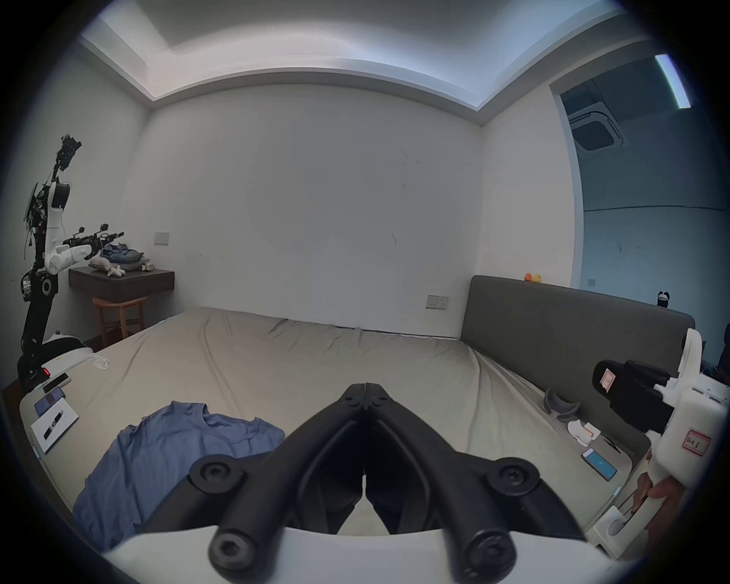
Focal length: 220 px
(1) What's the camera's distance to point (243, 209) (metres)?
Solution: From the viewpoint of this photo, point (243, 209) is 1.243 m away.
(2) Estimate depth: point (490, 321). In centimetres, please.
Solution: Measured from the camera, point (490, 321) is 122.9 cm away.
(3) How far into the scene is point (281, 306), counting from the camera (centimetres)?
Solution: Point (281, 306) sits 137.8 cm from the camera.
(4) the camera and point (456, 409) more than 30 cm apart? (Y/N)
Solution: Y.
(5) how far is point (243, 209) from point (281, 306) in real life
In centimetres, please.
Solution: The direct distance between point (281, 306) and point (243, 209) works out to 71.7 cm.
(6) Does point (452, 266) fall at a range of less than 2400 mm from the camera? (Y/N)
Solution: Y.
